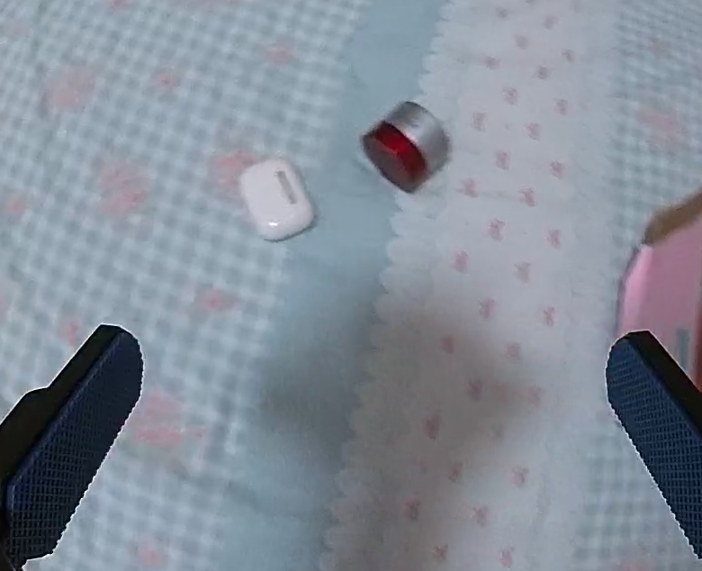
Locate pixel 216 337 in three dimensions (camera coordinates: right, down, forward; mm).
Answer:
(-96, 39, 388)

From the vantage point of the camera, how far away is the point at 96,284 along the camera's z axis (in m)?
0.38

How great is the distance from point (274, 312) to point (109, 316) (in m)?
0.12

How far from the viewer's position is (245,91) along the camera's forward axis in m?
0.44

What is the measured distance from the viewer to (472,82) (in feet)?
1.51

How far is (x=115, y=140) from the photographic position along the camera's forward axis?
41.1 centimetres

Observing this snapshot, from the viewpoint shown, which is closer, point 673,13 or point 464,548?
point 464,548

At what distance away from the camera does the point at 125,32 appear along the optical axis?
43.0 centimetres

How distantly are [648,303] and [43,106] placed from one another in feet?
1.76

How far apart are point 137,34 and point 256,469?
1.225ft

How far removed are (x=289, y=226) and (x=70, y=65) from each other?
0.25m

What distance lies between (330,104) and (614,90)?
284 mm

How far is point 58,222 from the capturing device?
38.9 centimetres

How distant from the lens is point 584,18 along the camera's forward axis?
19.51 inches

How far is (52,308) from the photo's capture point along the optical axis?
373 mm

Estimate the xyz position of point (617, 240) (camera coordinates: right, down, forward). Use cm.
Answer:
(23.2, -3.3, 44.4)

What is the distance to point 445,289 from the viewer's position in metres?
0.42

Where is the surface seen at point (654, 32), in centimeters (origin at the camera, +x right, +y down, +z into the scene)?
(34.3, -27.1, 50.6)

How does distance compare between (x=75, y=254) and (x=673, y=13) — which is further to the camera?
(x=673, y=13)

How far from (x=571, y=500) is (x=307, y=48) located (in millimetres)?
438
